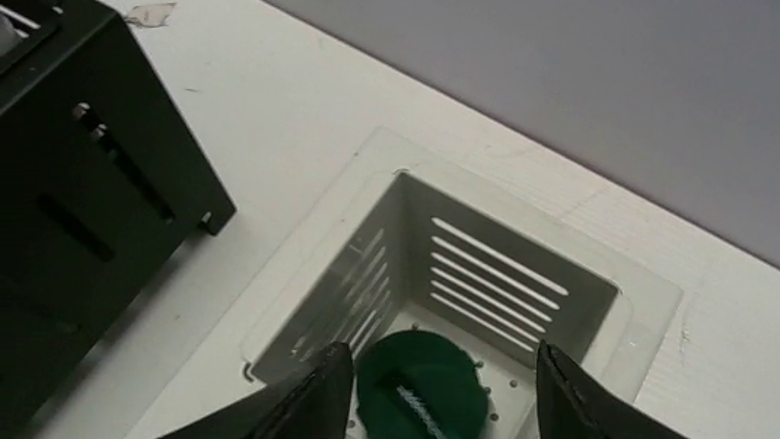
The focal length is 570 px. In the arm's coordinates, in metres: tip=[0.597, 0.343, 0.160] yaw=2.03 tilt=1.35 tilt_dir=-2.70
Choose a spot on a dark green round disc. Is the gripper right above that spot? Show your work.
Dark green round disc: at (423, 409)
Going straight down, the gripper lands at: (437, 429)
Offset right in the picture ≈ -0.005 m
Offset up in the picture ≈ 0.007 m
Picture right, in the arm's axes = (cos(yaw), sin(yaw)) = (cos(2.03), sin(2.03)) = (-0.443, 0.896)
Picture up, in the arm's axes = (-sin(yaw), cos(yaw)) = (-0.896, -0.443)
Move = offset right · picture right + offset up · picture up = -0.005 · (-0.443, 0.896) + 0.007 · (-0.896, -0.443) = (-0.004, -0.008) m
Goal = tip + move = (0.597, 0.343) + (-0.004, -0.008) = (0.593, 0.335) m
Length of the move = √((-0.004)² + (-0.008)²) = 0.009 m
Lined up (within 0.02 m)? 0.009 < 0.02, so yes
